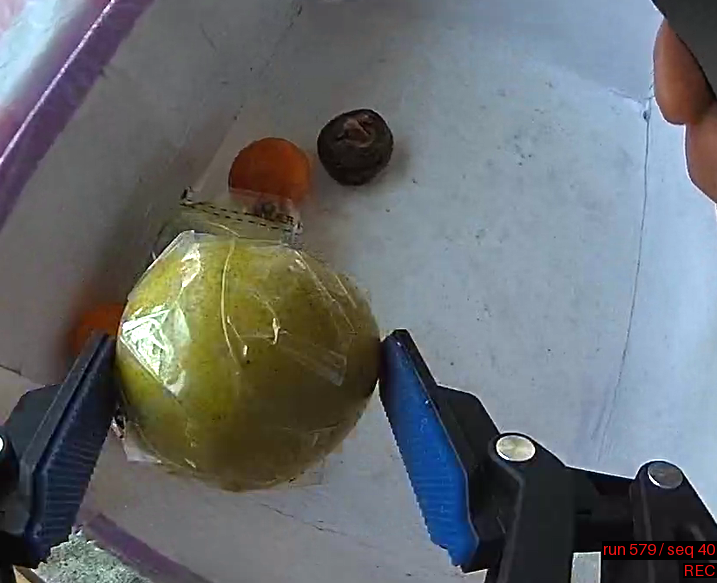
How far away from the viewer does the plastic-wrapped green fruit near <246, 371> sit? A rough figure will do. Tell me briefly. Roughly 0.10 m.
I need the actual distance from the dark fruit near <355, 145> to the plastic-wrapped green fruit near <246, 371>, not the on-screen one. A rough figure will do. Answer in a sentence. I get 0.18 m.
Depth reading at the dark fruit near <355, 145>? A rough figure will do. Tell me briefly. Roughly 0.25 m from the viewpoint.
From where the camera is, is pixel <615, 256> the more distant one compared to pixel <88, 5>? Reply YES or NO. YES
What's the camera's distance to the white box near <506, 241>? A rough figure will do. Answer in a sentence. The depth is 0.26 m.
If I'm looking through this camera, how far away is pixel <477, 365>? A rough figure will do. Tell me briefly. Depth: 0.24 m.
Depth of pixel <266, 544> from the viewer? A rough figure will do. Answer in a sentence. It's about 0.20 m away.
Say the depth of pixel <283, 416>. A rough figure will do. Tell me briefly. 0.10 m or so.
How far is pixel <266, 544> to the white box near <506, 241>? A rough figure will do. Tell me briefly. Around 0.18 m, point to point.
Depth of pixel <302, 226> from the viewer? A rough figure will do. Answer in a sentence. It's roughly 0.26 m from the lens.
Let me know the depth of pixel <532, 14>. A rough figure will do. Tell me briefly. Approximately 0.28 m.
